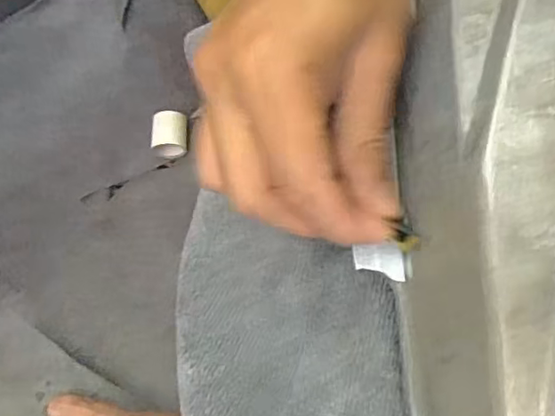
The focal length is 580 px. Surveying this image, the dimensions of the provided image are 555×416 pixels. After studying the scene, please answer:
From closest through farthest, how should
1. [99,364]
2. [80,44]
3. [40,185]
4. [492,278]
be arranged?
[492,278] < [99,364] < [40,185] < [80,44]

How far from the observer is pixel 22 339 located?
2.407ft

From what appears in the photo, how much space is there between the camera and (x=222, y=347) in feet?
0.86

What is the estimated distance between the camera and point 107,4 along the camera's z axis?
93.5 centimetres

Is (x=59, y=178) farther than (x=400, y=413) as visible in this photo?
Yes

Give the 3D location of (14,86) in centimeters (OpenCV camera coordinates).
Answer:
(-39.9, -18.4, 88.3)

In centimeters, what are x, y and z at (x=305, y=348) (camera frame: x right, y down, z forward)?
(1.2, 6.3, 26.0)

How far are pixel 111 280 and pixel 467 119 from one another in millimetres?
619

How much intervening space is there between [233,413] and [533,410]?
11.8 cm

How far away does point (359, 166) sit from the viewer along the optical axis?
0.702 ft

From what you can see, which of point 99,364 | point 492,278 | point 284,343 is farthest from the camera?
point 99,364

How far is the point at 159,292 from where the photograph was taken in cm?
72.5

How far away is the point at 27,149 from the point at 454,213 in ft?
2.53

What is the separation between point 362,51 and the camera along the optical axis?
198 mm

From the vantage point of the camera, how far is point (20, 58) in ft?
2.96

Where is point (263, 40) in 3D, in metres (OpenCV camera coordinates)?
(-0.004, -0.053, 0.184)

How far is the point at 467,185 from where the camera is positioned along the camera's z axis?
0.641 feet

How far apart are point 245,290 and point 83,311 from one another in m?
0.50

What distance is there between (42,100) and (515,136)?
81.7cm

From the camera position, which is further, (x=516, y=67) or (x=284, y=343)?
(x=284, y=343)

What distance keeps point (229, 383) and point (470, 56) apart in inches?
6.39

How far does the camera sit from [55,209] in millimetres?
793

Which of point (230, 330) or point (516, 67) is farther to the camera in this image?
point (230, 330)
